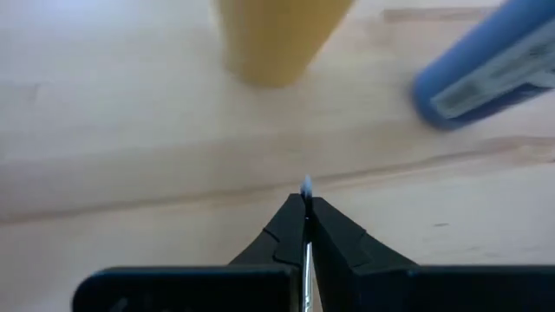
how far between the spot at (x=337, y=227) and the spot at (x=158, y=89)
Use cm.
~14.1 centimeters

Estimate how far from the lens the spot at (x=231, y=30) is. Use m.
~0.141 meters

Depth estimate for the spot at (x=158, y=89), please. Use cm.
~16.8 centimeters

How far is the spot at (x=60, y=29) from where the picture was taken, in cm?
~16.8 centimeters

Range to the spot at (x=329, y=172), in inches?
~6.8 inches

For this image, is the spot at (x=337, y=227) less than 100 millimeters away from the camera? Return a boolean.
True

